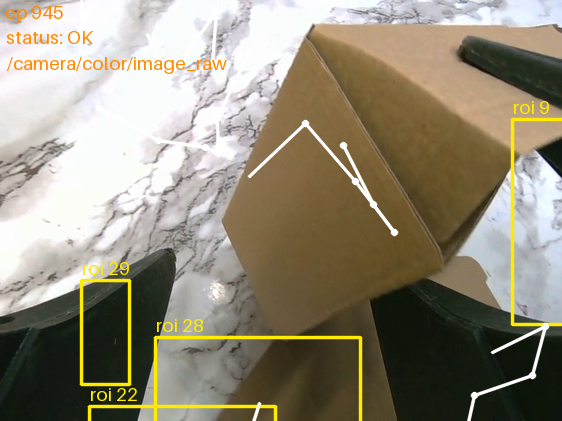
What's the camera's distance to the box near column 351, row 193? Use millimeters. 84 mm.
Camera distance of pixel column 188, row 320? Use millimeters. 174 mm.
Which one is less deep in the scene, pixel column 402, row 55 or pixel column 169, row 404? Pixel column 402, row 55.
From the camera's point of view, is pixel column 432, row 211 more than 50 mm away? Yes.
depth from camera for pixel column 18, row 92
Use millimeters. 201 mm.
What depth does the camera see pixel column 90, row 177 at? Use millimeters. 191 mm.
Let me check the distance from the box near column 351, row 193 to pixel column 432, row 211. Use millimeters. 20 mm.
